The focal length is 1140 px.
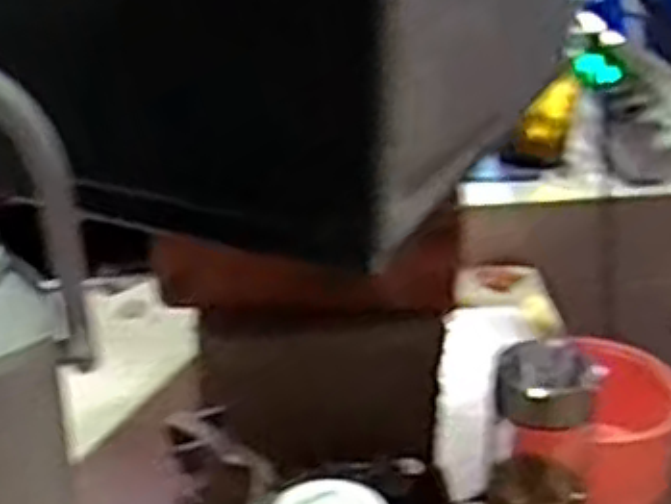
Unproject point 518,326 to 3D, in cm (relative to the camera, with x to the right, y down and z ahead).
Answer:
(21.0, 8.7, 133.2)

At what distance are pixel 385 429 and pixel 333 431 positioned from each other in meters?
0.042

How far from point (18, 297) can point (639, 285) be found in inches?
41.19

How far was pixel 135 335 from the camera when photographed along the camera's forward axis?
3.835ft

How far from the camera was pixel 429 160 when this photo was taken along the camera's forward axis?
2.506 ft

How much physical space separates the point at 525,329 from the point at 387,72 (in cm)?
69.5

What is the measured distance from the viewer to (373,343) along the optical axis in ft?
2.788

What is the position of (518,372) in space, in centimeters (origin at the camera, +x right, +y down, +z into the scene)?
(12.7, 8.5, 80.3)

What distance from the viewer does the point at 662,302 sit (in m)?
1.555

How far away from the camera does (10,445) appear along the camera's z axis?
707mm

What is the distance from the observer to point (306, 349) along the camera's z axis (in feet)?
2.759

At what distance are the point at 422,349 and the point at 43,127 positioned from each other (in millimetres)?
363

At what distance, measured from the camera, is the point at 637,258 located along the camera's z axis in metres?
1.512

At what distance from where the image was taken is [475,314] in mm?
1356

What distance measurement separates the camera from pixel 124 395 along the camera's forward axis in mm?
1121

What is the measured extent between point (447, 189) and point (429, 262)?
61mm

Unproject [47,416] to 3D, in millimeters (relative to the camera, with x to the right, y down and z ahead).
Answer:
(-188, 107, 726)
